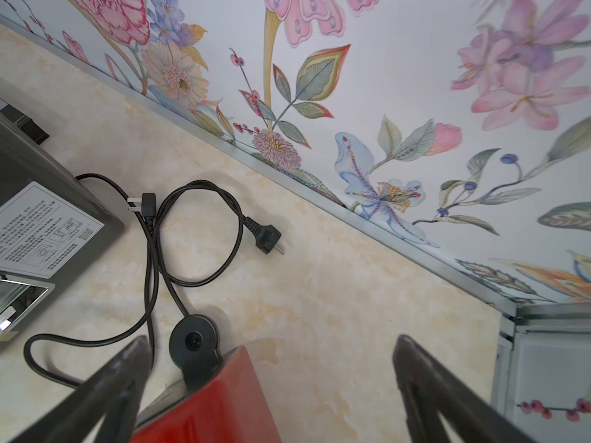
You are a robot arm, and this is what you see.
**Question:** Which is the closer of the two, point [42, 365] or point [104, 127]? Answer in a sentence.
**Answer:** That's point [42, 365].

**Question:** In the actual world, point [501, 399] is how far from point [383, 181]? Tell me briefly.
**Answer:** Best guess: 35.0 centimetres.

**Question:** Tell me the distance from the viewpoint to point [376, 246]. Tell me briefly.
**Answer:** 41.4 centimetres.

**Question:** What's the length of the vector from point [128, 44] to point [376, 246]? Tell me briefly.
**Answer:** Just about 49.4 centimetres.

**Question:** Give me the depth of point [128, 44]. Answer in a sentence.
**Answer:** It's about 35.7 centimetres away.

